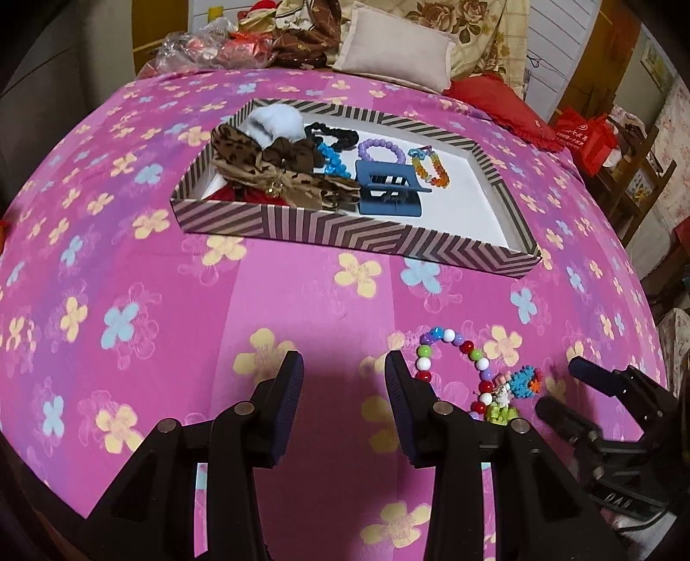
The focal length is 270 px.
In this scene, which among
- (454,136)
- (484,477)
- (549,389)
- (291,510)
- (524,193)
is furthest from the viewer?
(524,193)

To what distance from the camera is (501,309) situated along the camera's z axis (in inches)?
8.16

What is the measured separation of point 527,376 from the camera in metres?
0.169

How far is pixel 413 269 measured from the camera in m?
0.212

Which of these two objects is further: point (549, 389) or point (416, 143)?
point (416, 143)

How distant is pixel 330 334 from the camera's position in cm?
17.2

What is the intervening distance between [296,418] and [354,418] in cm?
3.4

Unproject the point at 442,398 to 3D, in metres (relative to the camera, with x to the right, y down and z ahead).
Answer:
(0.065, 0.073, 0.160)

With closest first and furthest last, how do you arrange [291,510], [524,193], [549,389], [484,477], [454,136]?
[291,510], [484,477], [549,389], [454,136], [524,193]

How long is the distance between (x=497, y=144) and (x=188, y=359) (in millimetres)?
630

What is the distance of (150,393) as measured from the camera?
12.7 centimetres

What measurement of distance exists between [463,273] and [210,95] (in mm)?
544

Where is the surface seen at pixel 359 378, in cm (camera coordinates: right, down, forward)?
(0.8, 5.5, 16.0)

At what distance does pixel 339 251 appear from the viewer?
8.19 inches

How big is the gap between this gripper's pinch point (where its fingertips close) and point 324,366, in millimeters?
35

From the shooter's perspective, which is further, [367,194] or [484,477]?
[367,194]

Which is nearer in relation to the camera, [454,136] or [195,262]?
[195,262]

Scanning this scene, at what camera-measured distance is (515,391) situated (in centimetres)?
16.1

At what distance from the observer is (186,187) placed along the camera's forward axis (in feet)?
0.587

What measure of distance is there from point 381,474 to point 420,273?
0.153 meters

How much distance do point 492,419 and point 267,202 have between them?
0.236 m

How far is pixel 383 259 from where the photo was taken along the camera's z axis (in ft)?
0.693

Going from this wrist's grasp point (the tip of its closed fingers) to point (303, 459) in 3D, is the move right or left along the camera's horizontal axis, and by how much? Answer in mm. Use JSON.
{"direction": "left", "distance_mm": 24}

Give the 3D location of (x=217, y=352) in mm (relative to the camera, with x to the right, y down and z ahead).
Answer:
(-81, 40, 152)

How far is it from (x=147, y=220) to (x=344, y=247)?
7.50 inches

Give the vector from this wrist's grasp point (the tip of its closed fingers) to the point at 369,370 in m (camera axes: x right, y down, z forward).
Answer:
(0.016, 0.016, 0.033)

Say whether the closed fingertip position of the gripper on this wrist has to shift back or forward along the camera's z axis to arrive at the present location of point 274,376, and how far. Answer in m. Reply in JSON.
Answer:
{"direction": "forward", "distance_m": 0.021}
